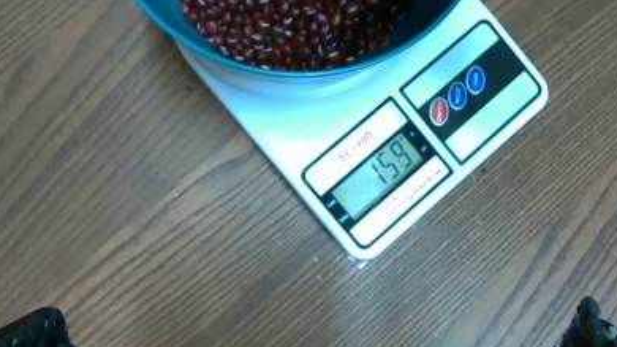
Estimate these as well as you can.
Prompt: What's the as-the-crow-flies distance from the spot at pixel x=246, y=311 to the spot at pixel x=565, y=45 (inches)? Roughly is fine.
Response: Around 10 inches.

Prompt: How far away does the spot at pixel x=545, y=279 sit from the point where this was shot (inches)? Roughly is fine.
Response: Approximately 12 inches.

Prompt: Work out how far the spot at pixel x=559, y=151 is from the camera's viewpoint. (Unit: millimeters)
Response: Close to 305 millimeters.

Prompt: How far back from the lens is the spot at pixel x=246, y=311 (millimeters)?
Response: 290 millimeters, roughly.

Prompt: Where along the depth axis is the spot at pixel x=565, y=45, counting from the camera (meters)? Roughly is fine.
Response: Close to 0.31 meters.

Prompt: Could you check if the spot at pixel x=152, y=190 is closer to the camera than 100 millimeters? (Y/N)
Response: N

